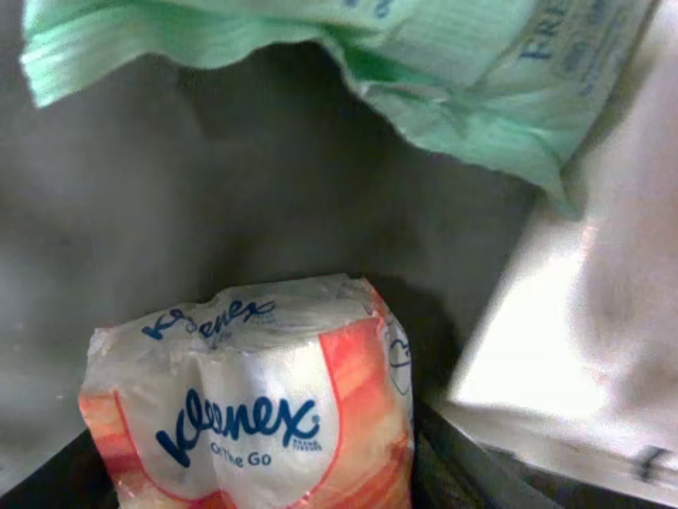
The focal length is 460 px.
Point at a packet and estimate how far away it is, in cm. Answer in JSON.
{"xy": [247, 390], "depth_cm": 6.8}
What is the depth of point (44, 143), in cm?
7.9
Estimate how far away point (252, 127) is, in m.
0.08
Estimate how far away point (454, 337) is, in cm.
8.9
